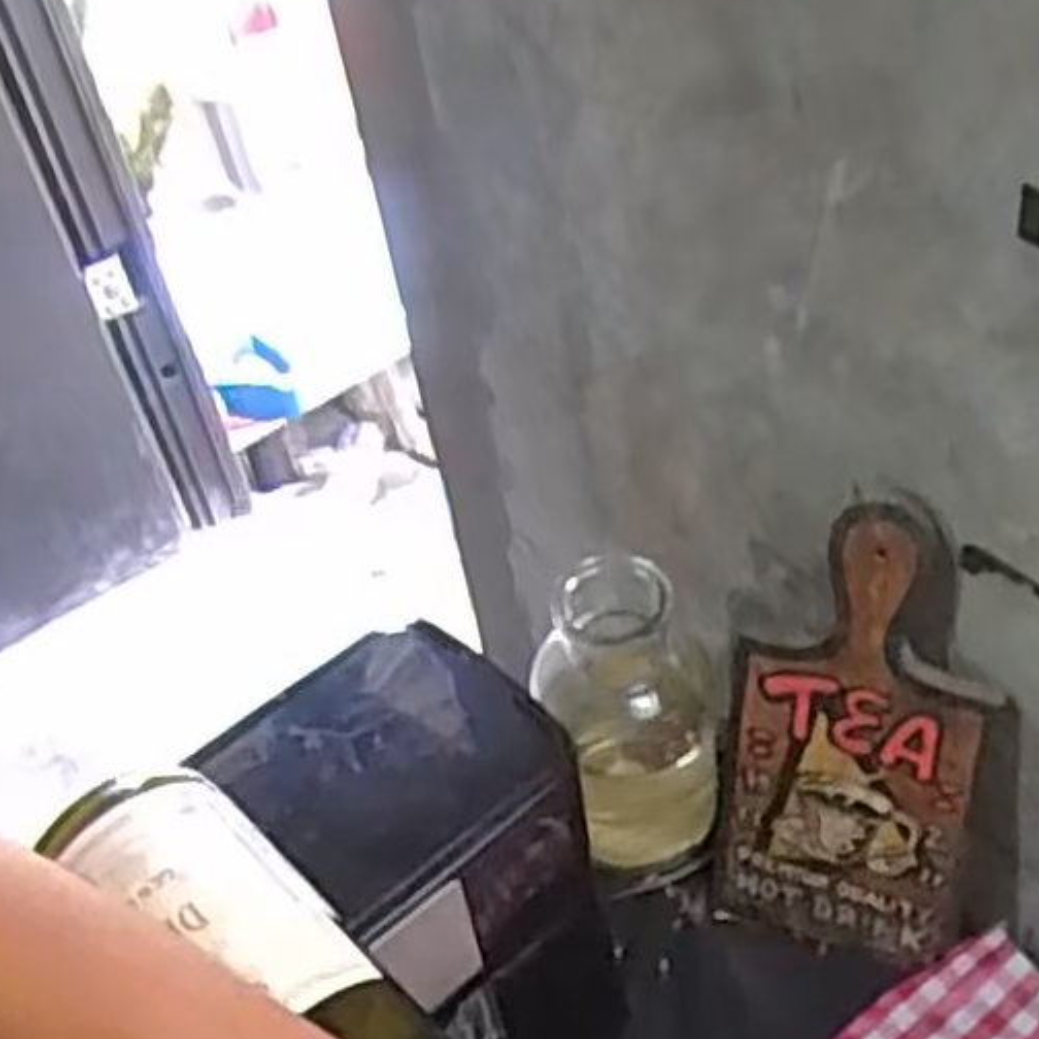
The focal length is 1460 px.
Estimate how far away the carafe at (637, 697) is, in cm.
85.3
